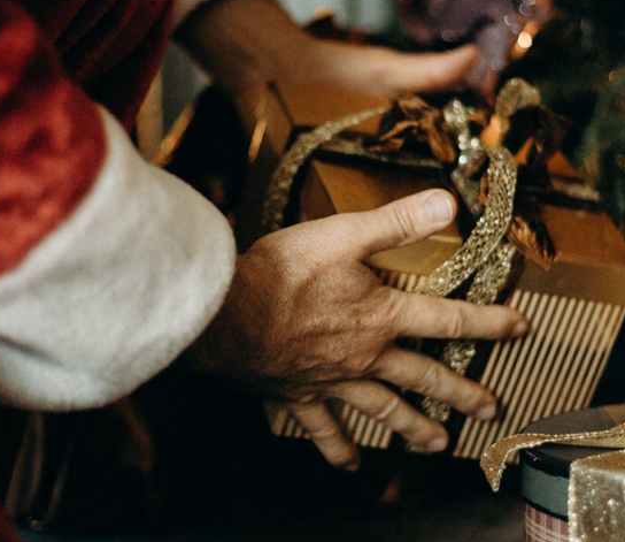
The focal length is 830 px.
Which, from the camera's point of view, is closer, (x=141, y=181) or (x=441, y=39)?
(x=141, y=181)

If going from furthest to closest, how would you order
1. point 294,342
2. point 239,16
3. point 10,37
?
point 239,16 → point 294,342 → point 10,37

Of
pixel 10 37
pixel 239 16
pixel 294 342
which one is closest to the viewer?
pixel 10 37

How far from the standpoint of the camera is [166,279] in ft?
1.41

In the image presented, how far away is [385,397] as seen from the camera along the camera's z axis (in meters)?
0.65

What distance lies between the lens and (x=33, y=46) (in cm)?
40

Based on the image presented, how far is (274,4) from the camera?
97 centimetres

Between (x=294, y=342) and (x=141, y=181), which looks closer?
(x=141, y=181)

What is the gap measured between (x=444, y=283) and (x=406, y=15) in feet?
2.34

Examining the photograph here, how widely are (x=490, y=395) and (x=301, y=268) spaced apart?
200 mm

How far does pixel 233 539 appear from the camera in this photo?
822 mm

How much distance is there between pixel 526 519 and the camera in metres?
0.49

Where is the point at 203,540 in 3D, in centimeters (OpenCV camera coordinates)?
(-11, 26, 82)

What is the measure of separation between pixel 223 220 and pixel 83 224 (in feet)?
0.36

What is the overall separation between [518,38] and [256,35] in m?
0.34

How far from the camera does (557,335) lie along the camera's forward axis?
0.66 metres

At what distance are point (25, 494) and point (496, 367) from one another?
0.49 m

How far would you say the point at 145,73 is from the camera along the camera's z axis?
0.69m

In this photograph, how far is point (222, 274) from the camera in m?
0.46

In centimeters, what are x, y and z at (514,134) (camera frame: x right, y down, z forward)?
(17, -11, 68)

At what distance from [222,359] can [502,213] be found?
0.77 feet

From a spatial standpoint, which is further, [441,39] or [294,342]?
[441,39]

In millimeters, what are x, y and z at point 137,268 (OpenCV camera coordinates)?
(-87, -1, 415)
